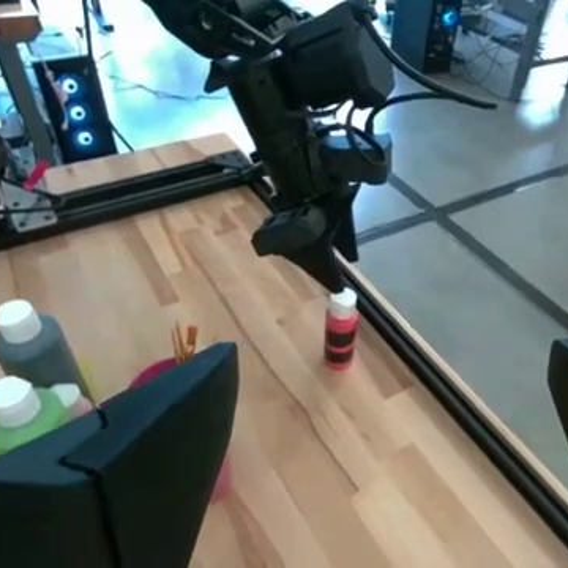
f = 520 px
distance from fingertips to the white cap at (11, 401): 326 mm
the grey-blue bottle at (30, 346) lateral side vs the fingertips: Left
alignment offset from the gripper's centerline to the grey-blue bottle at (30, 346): Left: 262 mm, down: 130 mm
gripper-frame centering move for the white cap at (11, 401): Left: 234 mm, down: 133 mm
